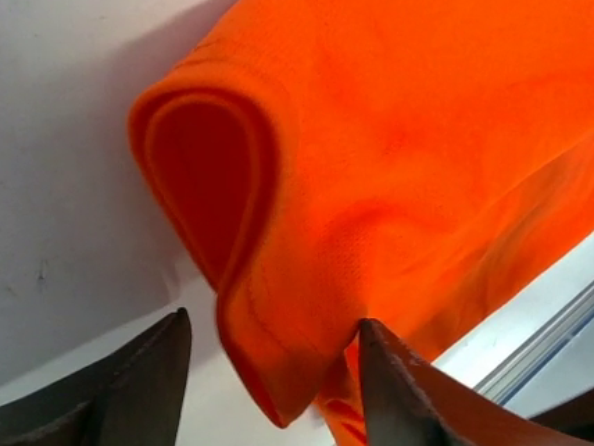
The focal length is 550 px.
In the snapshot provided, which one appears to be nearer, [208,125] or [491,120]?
[208,125]

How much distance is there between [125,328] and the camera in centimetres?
15.1

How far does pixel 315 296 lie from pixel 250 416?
3.88 inches

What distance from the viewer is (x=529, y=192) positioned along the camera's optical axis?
280 millimetres

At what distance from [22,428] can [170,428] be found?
0.188 feet

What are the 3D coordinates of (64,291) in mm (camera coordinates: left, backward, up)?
(57, -132, -17)

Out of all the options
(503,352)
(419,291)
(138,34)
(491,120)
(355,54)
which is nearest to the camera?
(138,34)

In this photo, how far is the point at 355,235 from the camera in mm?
155

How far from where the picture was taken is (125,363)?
0.102 m

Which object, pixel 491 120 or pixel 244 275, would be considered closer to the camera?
pixel 244 275

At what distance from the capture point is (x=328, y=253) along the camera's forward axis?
0.149 metres

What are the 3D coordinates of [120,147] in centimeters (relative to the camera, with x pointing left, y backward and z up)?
(4.0, -12.5, 1.7)

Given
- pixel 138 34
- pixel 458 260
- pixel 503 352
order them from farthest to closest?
pixel 503 352
pixel 458 260
pixel 138 34

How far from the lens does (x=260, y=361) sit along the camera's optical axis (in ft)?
0.434

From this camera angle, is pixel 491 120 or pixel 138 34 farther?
pixel 491 120

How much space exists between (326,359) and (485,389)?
344mm

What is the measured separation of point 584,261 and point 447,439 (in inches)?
17.48

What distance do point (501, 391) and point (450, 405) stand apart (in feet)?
1.431

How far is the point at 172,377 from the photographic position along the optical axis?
126mm

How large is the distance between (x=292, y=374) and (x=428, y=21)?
0.112m

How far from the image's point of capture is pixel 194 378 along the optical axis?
0.183m

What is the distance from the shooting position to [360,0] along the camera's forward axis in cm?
14.7

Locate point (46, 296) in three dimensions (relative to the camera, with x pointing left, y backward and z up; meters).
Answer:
(0.061, -0.129, -0.018)
